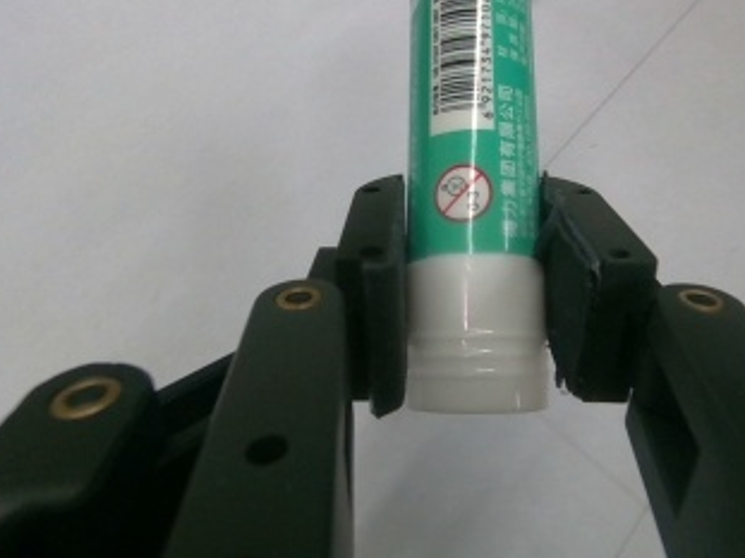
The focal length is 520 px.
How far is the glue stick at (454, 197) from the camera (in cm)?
8.5
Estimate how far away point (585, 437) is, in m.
0.160
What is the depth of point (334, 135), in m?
0.191
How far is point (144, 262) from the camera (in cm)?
16.9
